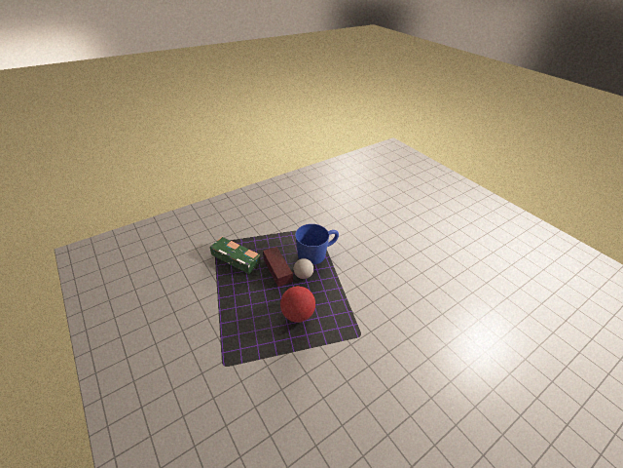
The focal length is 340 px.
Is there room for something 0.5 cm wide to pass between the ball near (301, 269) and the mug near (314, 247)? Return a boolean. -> True
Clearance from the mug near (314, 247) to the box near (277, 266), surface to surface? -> 3.8 cm
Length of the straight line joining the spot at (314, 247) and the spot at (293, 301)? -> 14.9 cm
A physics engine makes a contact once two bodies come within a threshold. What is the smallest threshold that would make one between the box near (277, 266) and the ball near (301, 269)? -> 0.7 cm
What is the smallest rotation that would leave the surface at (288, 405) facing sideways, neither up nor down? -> 90 degrees
